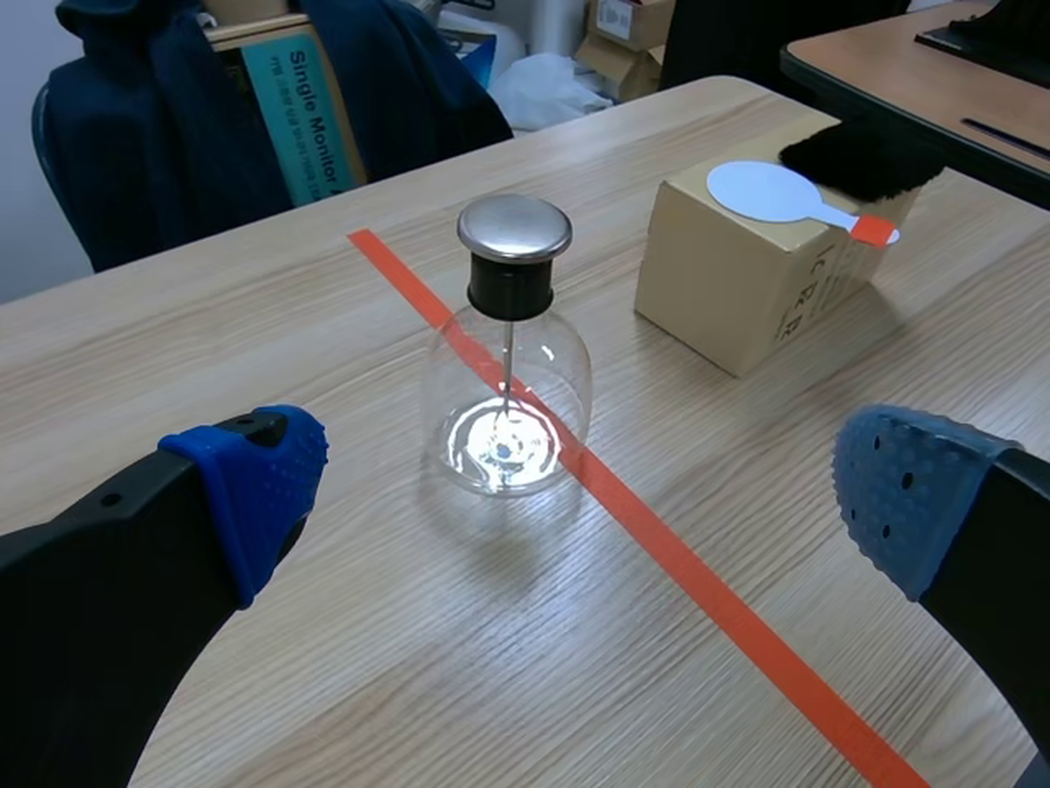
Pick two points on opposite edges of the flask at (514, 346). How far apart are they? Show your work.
Real size ≈ 7.9 cm
Opposite edges: (430, 346), (584, 346)
Size in pixels = 584 - 430 = 154 px
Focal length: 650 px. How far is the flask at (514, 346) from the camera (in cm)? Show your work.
Depth = focal length * real size / size in pixels = 650 * 7.9 / 154 = 33.3 cm
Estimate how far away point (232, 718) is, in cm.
28.2
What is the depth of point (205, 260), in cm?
49.0
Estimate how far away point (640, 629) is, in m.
0.314
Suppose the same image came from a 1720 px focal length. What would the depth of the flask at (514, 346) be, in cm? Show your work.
Depth = focal length * real size / size in pixels = 1720 * 7.9 / 154 = 88.2 cm
